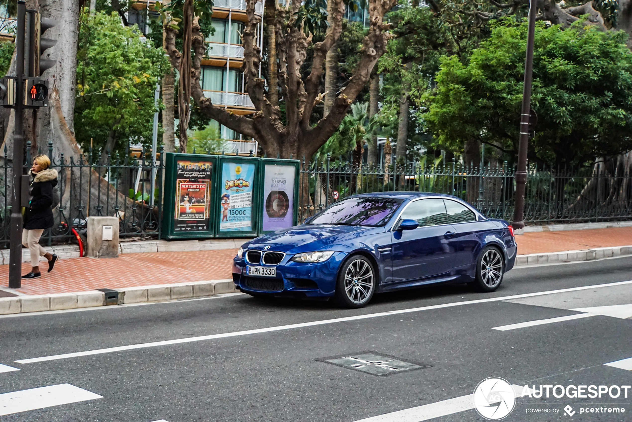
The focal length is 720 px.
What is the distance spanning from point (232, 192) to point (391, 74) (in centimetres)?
2453

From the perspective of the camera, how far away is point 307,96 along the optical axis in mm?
20359

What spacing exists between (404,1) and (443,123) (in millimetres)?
14271

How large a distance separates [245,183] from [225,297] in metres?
5.01

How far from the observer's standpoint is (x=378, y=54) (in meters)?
18.7

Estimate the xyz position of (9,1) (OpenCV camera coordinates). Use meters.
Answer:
(-9.98, -6.81, 23.39)

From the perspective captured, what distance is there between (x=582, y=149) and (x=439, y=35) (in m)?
8.05

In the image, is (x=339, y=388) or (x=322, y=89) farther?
(x=322, y=89)

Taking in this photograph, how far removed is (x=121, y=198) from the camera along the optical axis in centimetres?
1405

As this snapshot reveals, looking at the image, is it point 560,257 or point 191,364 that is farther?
point 560,257

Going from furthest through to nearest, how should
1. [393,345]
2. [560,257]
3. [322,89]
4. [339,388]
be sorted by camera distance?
[322,89], [560,257], [393,345], [339,388]

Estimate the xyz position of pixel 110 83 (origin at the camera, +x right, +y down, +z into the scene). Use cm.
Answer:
(-741, -458, 2588)

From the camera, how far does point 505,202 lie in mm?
21391

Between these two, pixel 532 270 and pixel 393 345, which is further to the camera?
pixel 532 270

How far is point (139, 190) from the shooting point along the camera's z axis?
647 inches

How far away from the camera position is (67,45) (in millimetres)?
14164

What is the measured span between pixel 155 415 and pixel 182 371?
1141 millimetres

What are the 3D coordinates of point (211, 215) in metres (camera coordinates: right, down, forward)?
(-2.08, 0.10, 14.30)

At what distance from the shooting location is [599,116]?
66.5 ft

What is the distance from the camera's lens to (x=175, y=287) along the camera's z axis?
9.93 meters

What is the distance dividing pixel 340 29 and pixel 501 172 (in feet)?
20.4

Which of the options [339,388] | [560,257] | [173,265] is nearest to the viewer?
[339,388]

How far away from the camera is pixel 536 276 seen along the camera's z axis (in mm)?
12875
